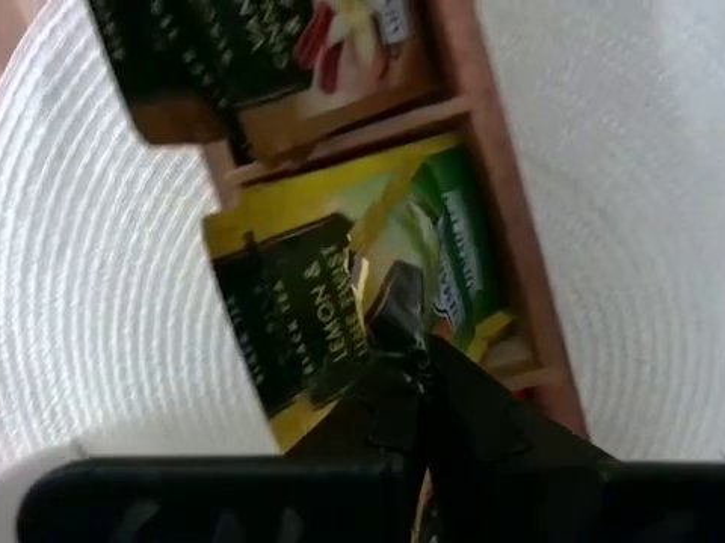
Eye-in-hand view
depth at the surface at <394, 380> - 8.1 centimetres
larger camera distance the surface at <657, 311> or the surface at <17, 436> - the surface at <17, 436>
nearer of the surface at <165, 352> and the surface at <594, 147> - the surface at <594, 147>
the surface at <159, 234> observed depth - 18.5 centimetres
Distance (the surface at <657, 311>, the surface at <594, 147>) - 6.5 centimetres
